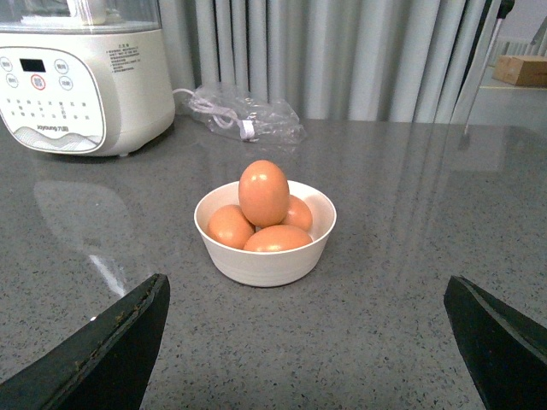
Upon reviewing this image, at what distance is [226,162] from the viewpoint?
498 mm

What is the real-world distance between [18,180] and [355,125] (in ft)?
1.80

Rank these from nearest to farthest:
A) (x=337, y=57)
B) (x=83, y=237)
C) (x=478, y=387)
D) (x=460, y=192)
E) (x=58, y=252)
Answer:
1. (x=478, y=387)
2. (x=58, y=252)
3. (x=83, y=237)
4. (x=460, y=192)
5. (x=337, y=57)

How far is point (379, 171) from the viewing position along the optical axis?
0.48 m

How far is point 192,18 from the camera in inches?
24.54

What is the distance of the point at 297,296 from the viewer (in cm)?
26.7

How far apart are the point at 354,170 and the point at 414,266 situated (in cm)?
20.7

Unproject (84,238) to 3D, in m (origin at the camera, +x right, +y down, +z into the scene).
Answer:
(-0.187, 0.029, 0.332)

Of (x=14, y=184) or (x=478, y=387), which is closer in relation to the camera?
(x=478, y=387)

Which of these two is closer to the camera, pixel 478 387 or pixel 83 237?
pixel 478 387

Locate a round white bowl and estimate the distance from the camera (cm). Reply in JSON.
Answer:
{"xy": [266, 257], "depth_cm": 24.1}

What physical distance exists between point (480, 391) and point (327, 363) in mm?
142

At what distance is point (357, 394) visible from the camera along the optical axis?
0.657 ft

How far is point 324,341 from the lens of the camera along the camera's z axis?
23.2 centimetres

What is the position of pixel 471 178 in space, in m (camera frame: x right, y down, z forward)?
(0.266, -0.041, 0.457)

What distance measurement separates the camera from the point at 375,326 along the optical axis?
0.24 m

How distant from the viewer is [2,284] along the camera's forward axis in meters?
0.28

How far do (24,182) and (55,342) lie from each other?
295mm
